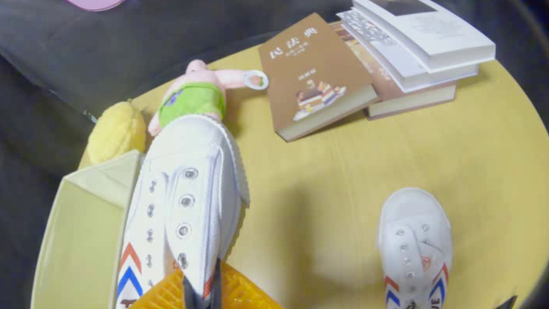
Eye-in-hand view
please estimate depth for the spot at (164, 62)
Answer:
Around 74.0cm
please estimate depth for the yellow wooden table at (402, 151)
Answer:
Around 34.2cm
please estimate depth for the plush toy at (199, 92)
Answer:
Around 41.7cm
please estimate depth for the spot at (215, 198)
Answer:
Around 13.2cm
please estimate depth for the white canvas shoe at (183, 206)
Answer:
Around 12.8cm
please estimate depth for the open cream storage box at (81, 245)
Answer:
Around 30.6cm
